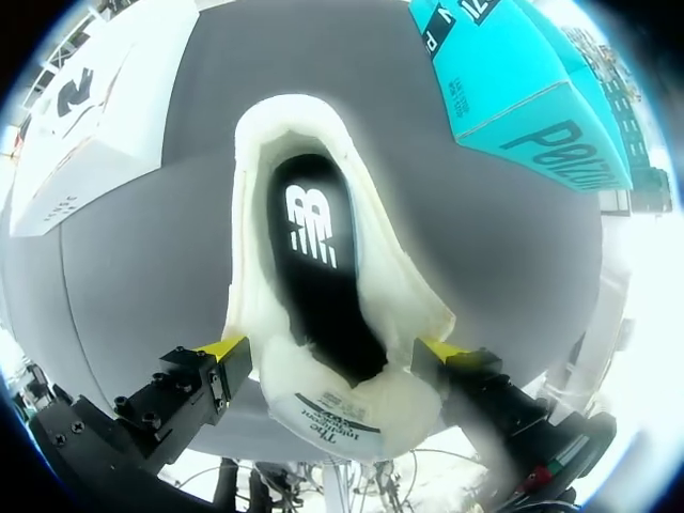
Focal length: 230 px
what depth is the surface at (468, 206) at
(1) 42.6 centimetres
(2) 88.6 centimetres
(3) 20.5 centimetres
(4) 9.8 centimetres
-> (3)
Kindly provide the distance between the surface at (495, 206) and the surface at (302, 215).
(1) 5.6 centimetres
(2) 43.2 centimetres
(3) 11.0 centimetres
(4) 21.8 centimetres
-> (4)
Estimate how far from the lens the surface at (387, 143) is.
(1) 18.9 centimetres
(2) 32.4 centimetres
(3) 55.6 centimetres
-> (1)
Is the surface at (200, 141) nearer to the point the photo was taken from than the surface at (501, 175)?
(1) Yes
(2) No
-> (1)
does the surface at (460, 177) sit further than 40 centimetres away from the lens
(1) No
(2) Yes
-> (1)
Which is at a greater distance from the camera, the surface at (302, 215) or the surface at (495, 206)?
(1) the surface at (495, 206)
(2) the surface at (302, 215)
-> (1)
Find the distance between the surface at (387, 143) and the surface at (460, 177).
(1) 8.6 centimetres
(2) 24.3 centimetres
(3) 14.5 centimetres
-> (1)
